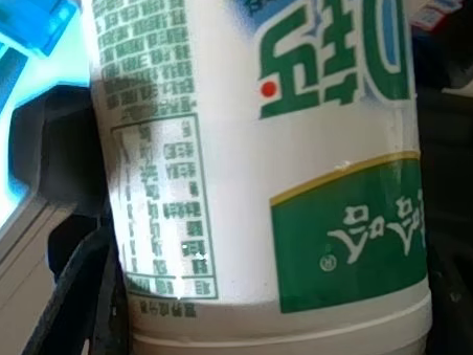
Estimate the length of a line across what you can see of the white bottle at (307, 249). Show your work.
True size ≈ 4.3 cm
Opposite edges: (122, 268), (425, 238)
Size in pixels = √((425 − 122)² + (268 − 238)²) = 304 px
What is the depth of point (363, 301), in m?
0.09
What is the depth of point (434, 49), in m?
0.61
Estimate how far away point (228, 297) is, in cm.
8.7
